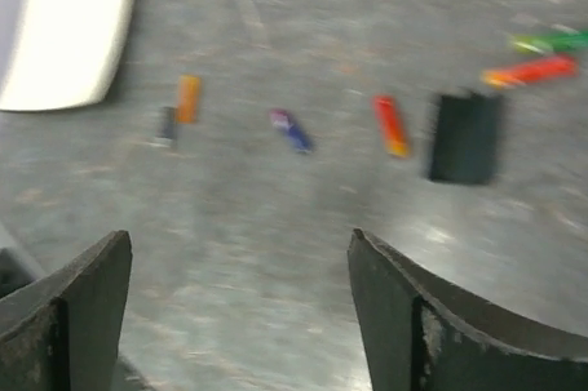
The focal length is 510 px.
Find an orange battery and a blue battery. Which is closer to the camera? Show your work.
Orange battery: at (189, 83), depth ≈ 45.3 cm
Blue battery: at (283, 121), depth ≈ 37.6 cm
Comparison: 37.6 < 45.3
Closer to the camera: blue battery
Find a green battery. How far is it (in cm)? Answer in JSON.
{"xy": [560, 41], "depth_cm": 27.4}
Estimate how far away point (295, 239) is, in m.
0.362
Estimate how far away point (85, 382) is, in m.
0.106
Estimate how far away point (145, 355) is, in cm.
42.9
